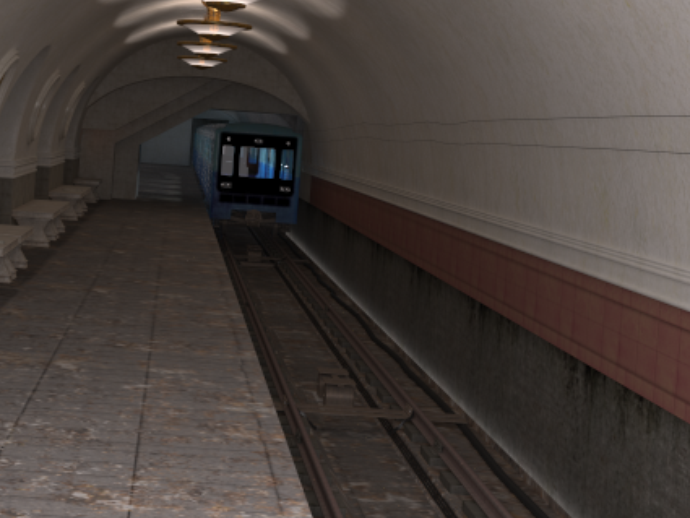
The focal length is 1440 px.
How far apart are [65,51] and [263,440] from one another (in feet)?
43.9

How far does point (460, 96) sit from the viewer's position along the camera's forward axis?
607 inches

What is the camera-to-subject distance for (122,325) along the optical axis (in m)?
13.4

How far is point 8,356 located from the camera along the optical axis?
11178mm

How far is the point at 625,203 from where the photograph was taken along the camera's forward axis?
10.5 meters

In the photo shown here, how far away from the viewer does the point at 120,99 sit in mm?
33754

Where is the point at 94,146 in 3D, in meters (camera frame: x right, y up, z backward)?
(-6.05, 2.70, -34.49)

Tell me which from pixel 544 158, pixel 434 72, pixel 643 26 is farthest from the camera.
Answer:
pixel 434 72

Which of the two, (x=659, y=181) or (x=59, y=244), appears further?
(x=59, y=244)

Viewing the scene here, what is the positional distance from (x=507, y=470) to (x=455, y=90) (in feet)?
13.8

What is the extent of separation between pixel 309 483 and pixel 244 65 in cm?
2185

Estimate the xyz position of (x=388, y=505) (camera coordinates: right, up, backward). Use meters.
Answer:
(0.35, -2.05, -12.35)

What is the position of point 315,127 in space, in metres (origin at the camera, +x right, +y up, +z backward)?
(-0.65, 2.96, -32.42)

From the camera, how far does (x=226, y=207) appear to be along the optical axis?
3530 cm

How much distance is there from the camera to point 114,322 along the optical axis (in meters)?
13.6

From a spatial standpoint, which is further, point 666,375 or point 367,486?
point 367,486

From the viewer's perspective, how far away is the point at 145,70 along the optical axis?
32.9 meters

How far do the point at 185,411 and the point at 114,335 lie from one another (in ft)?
10.7

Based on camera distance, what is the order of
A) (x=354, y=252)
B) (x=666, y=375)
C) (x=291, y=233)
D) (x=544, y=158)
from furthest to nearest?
(x=291, y=233)
(x=354, y=252)
(x=544, y=158)
(x=666, y=375)

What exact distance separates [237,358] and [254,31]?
1679cm

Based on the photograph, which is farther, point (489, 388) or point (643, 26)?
point (489, 388)

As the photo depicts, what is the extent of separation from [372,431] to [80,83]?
46.9 ft

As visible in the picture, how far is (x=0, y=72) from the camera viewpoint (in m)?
15.6
